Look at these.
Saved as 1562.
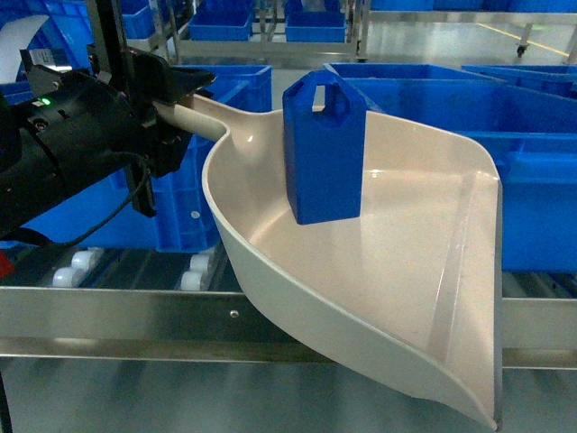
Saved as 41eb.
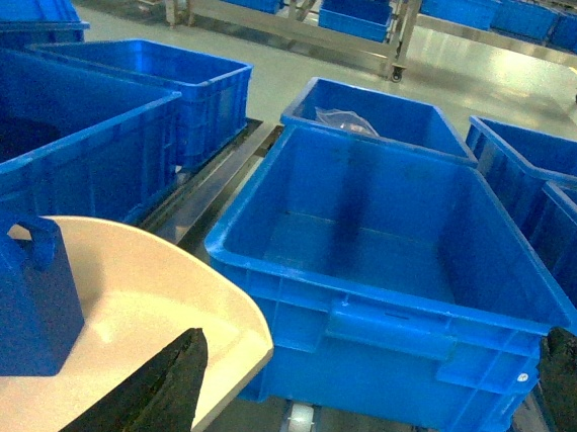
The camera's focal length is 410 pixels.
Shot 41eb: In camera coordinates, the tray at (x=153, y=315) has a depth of 279 mm.
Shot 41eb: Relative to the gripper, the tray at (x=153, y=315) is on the left.
